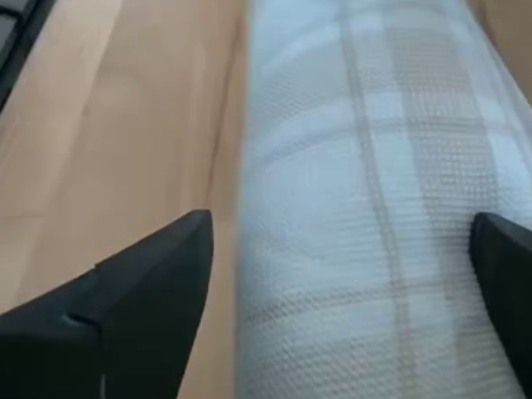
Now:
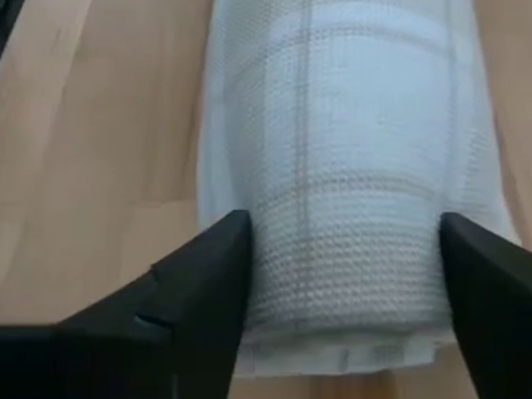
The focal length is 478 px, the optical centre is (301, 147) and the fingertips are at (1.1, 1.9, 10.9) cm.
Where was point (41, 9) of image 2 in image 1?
[65, 24]
